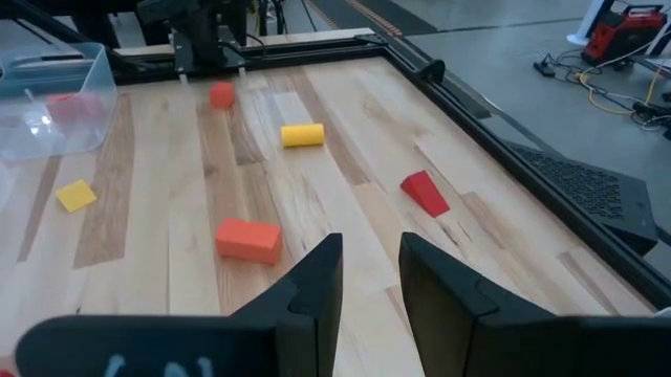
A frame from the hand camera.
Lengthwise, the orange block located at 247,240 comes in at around 66 mm.
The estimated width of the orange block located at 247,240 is 37 mm.
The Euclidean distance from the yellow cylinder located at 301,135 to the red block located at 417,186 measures 180 mm.
